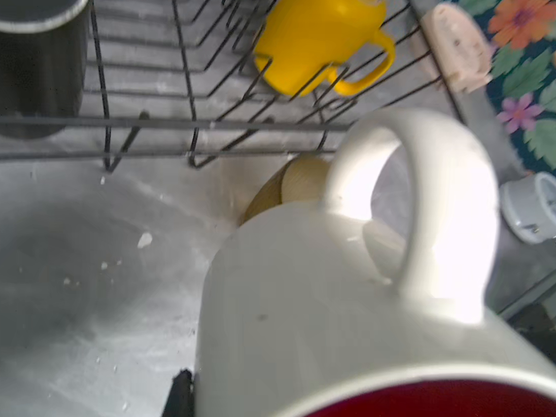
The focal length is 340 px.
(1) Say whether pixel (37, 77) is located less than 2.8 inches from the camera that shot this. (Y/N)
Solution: N
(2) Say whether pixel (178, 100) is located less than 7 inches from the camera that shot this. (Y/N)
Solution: N
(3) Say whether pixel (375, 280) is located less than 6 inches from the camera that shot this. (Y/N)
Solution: Y
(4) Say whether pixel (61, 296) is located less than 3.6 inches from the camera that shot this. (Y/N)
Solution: N
